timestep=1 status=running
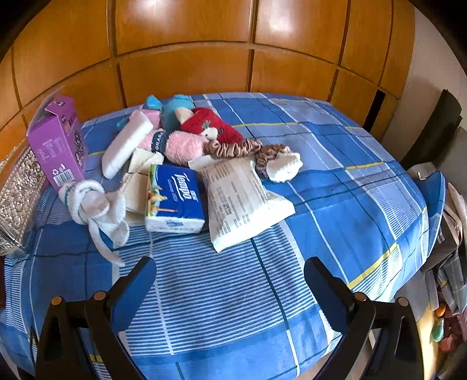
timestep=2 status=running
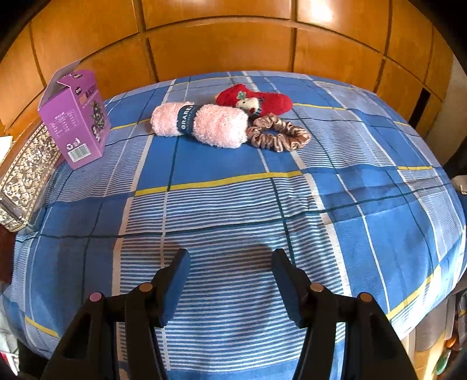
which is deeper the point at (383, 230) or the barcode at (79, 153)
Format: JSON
{"estimate": "barcode at (79, 153)"}
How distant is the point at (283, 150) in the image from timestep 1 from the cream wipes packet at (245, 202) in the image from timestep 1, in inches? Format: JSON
{"estimate_in": 3.5}
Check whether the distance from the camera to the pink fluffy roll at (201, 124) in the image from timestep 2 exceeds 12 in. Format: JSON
{"estimate": false}
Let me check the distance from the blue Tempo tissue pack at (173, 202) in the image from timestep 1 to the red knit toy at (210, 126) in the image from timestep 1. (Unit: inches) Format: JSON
{"estimate_in": 5.7}
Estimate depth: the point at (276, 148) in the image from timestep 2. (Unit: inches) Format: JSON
{"estimate_in": 7.3}
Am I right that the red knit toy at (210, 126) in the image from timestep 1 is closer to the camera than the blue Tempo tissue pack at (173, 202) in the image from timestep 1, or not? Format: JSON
{"estimate": false}
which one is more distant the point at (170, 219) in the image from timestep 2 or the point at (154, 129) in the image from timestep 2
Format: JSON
{"estimate": "point at (154, 129) in the image from timestep 2"}
